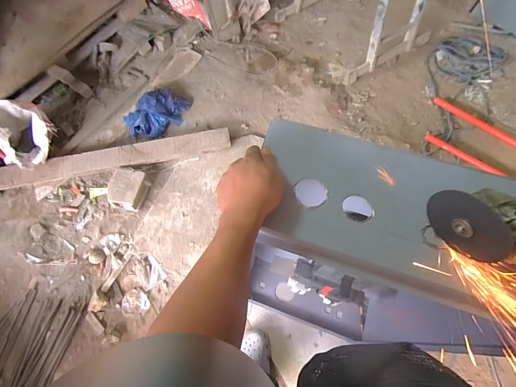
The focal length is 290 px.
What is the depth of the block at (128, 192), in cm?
156.6
